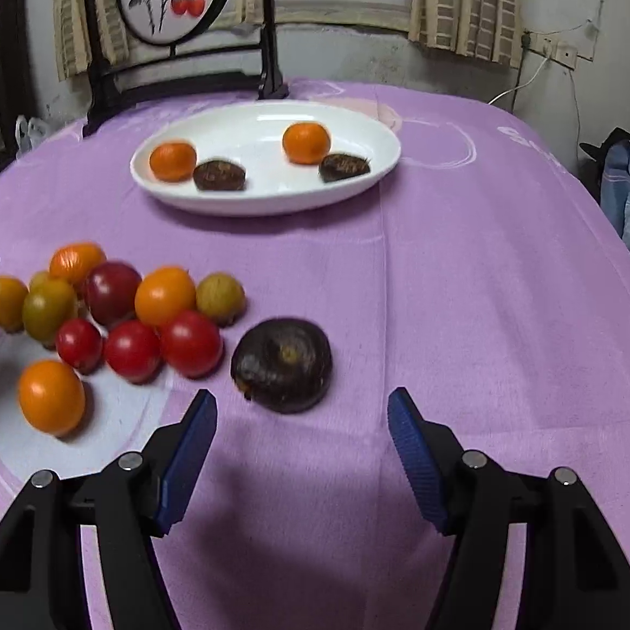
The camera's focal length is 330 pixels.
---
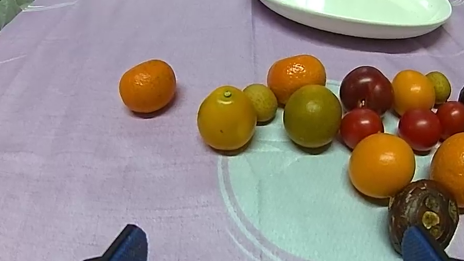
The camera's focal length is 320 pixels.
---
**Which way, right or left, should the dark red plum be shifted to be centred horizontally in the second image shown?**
left

